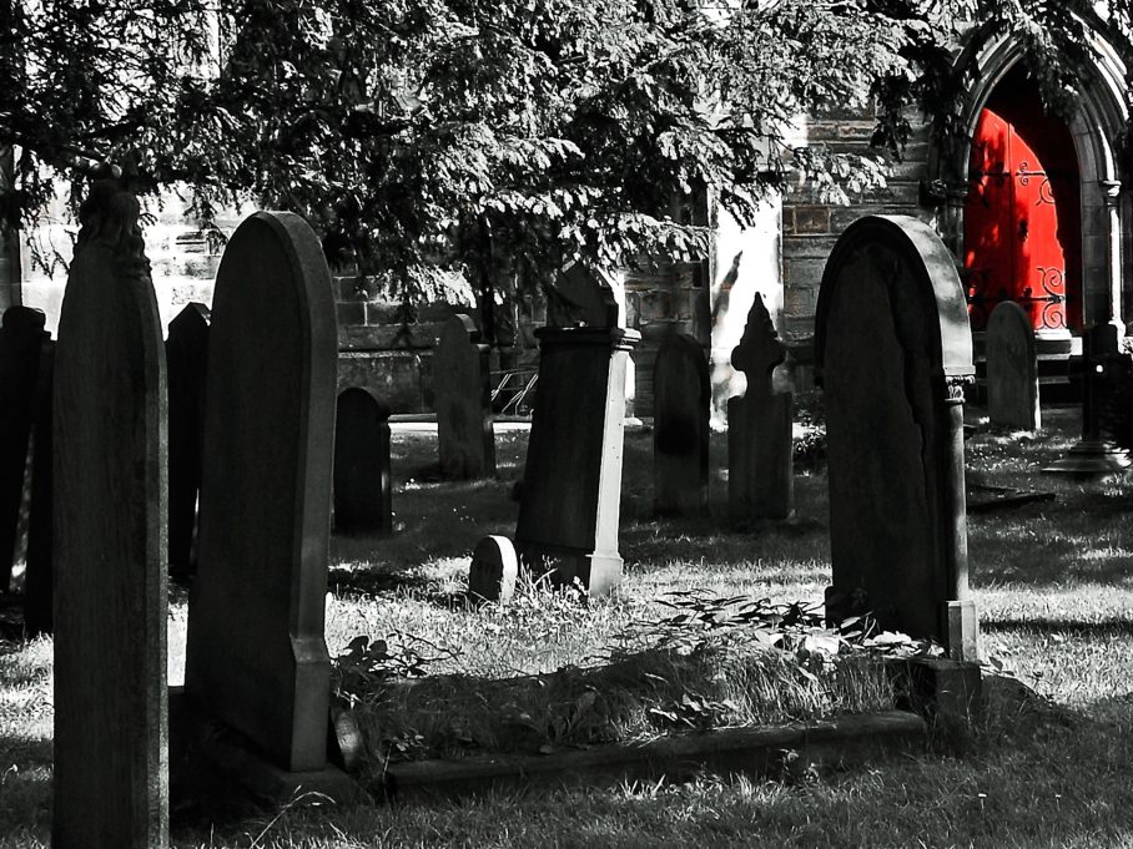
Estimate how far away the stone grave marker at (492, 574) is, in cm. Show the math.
Edge pixels: (493, 534), (493, 603)
Real span across the line of sight ≈ 32.4 cm
Span in the image = 603 - 534 = 69 px
Focal length ≈ 1660 px
Distance = focal length × real span / span in the image = 1660 × 32.4 / 69 = 779.5 cm
